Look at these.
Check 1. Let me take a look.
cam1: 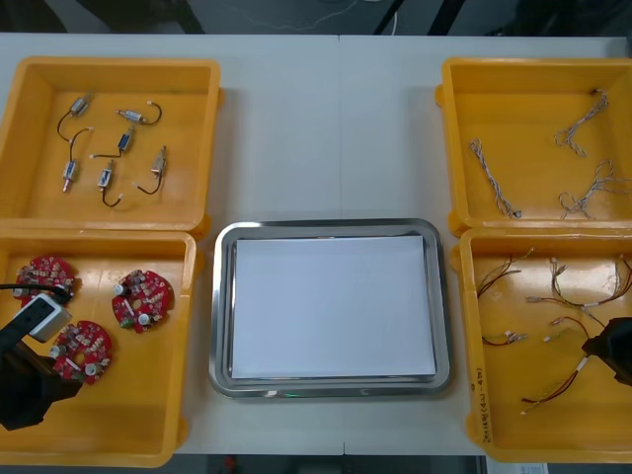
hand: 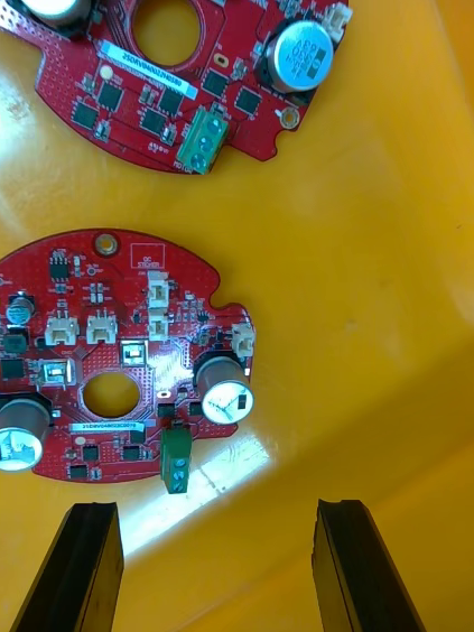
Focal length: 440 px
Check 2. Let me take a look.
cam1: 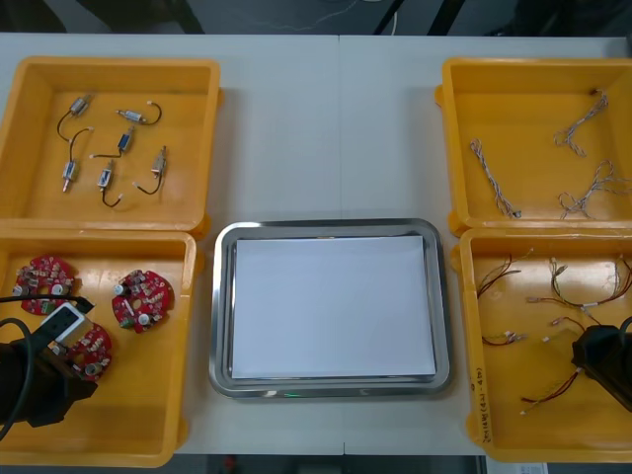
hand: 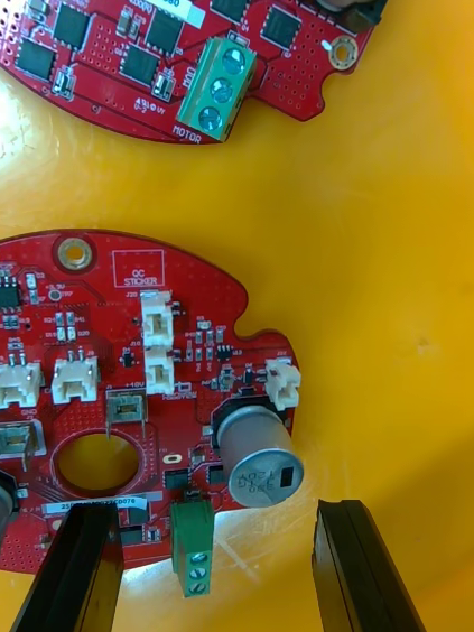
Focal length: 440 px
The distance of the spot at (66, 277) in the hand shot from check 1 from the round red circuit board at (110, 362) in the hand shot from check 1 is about 3.0 cm.
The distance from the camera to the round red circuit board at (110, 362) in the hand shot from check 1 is 13.6 cm.
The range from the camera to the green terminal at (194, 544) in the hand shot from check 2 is 10.0 cm.
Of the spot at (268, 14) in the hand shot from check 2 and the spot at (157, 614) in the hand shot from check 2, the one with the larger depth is the spot at (157, 614) in the hand shot from check 2.
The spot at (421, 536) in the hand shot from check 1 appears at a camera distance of 17.3 cm.
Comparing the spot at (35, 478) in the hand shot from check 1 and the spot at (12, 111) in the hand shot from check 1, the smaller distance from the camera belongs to the spot at (12, 111) in the hand shot from check 1.
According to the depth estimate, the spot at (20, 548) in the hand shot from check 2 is 10.6 cm from the camera.
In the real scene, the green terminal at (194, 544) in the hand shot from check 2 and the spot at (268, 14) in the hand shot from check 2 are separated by 11.2 cm, point to point.
